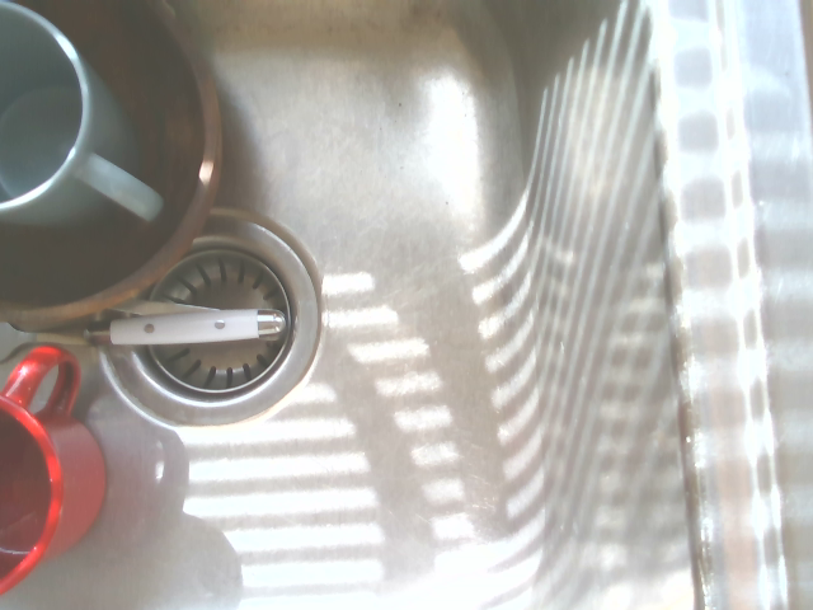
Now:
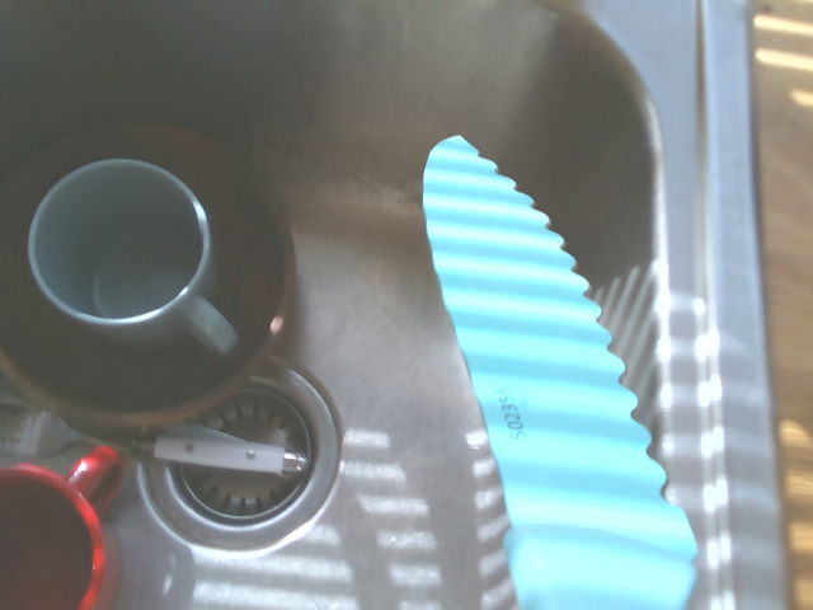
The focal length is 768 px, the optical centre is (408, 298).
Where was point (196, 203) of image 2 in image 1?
[60, 39]
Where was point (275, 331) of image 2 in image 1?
[205, 180]
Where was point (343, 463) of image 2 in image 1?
[326, 314]
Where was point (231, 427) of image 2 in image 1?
[199, 296]
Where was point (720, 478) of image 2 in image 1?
[752, 271]
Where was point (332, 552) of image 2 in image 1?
[329, 410]
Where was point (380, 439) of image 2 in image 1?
[363, 281]
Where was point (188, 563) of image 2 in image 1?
[177, 447]
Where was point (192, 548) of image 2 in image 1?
[178, 431]
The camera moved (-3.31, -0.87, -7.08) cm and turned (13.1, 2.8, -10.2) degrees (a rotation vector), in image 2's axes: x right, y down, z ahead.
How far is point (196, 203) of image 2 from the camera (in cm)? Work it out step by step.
In image 1: (60, 39)
Lens distortion: small
Corrected for the turn = (60, 39) rotated by (-13.1, -2.8, 10.2) degrees = (70, 162)
Disparity in x = 70 - 196 = -126 px
Pixels from centre = 70 - 408 = -338 px
Depth = (focal length × move right - pixels from centre × move ahead) / disparity = (768 × (-3.31) - (-338) × (-7.08)) / (-126) = (-2542.08 - 2393.04) / (-126) = -4935.12 / (-126) = 39.2 cm
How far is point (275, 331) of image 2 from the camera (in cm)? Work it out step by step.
In image 1: (205, 180)
Lens distortion: small
Corrected for the turn = (205, 180) rotated by (-13.1, -2.8, 10.2) degrees = (176, 318)
Disparity in x = 176 - 275 = -99 px
Pixels from centre = 176 - 408 = -232 px
Depth = (focal length × move right - pixels from centre × move ahead) / disparity = (768 × (-3.31) - (-232) × (-7.08)) / (-99) = (-2542.08 - 1642.56) / (-99) = -4184.64 / (-99) = 42.3 cm
